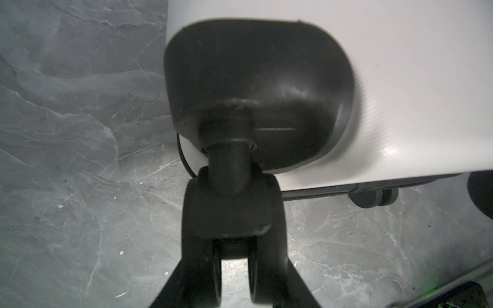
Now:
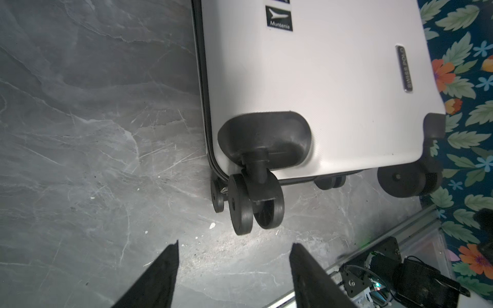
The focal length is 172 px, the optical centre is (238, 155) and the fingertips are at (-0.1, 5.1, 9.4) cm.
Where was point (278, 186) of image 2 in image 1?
[276, 203]
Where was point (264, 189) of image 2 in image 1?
[234, 209]
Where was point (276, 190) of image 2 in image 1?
[268, 210]
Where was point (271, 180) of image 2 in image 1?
[255, 189]
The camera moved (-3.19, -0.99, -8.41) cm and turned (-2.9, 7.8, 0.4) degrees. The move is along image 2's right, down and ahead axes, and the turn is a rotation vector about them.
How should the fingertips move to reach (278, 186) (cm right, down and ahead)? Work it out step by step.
Same point in image 1: (276, 203)
Lens distortion: small
Corrected for the turn = (276, 203) rotated by (2.9, -7.8, -0.4) degrees = (252, 193)
Shift in x = 252 - 278 = -26 px
Pixels from centre = 252 - 238 = 14 px
Depth = (focal length * move right - pixels from centre * move ahead) / shift = (172 * (-3.19) - 14 * (-8.41)) / (-26) = (-548.68 - (-117.74)) / (-26) = -430.94 / (-26) = 16.6 cm
Right of the camera ~ 3.9 cm
Down from the camera ~ 2.8 cm
From the fingertips = (right, down, depth) - fingertips = (3.9, 2.8, 16.6) - (-0.1, 5.1, 9.4) = (4.0, -2.3, 7.2) cm
Would closing now pinch that exact spot? no
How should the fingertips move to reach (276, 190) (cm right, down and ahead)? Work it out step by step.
Same point in image 1: (268, 210)
Lens distortion: small
Corrected for the turn = (268, 210) rotated by (2.9, -7.8, -0.4) degrees = (244, 200)
Shift in x = 244 - 276 = -32 px
Pixels from centre = 244 - 238 = 6 px
Depth = (focal length * move right - pixels from centre * move ahead) / shift = (172 * (-3.19) - 6 * (-8.41)) / (-32) = (-548.68 - (-50.46)) / (-32) = -498.22 / (-32) = 15.6 cm
Right of the camera ~ 3.5 cm
Down from the camera ~ 2.9 cm
From the fingertips = (right, down, depth) - fingertips = (3.5, 2.9, 15.6) - (-0.1, 5.1, 9.4) = (3.6, -2.2, 6.2) cm
Would closing now pinch that exact spot? no
